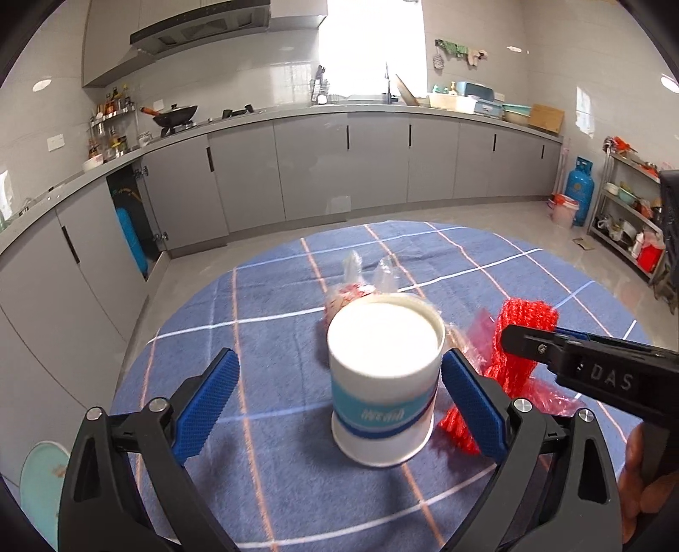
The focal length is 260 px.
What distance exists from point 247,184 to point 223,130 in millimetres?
368

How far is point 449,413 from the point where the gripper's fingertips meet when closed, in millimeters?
91

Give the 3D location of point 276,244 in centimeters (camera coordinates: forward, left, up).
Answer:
(156.9, 39.0, 21.5)

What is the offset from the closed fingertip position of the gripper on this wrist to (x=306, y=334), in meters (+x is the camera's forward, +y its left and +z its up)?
(0.087, 0.028, -0.012)

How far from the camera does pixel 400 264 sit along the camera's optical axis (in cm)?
28.9

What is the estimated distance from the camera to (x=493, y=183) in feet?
6.16

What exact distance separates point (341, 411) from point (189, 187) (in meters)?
1.59

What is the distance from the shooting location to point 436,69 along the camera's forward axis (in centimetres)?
166.1

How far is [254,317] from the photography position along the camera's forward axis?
230mm

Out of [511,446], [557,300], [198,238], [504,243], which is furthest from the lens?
[198,238]

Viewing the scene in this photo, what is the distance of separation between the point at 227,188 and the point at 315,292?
55.47 inches

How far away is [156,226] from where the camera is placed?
134.2cm

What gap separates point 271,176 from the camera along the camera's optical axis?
4.671 ft

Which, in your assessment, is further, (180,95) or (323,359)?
(180,95)

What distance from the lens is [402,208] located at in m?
1.81

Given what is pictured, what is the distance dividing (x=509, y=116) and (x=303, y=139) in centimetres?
189.8

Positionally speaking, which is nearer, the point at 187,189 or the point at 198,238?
the point at 187,189

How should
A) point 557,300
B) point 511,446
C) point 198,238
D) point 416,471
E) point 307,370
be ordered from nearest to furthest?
point 511,446 < point 416,471 < point 307,370 < point 557,300 < point 198,238

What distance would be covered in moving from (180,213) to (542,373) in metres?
1.73

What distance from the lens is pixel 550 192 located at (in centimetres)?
213.9

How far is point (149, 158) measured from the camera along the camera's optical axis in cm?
109.2

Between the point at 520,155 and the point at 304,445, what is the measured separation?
8.657ft

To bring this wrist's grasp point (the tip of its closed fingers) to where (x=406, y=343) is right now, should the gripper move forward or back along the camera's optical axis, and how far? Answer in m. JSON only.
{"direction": "back", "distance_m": 0.026}

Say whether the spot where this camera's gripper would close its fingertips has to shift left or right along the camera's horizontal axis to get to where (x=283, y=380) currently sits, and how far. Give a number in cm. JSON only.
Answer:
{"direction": "left", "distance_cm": 4.2}

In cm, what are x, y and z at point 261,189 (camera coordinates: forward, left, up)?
(145.6, 46.9, 53.6)

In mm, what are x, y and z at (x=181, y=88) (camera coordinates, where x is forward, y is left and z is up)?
(1271, 1162, 1397)

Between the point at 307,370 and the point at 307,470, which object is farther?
the point at 307,370
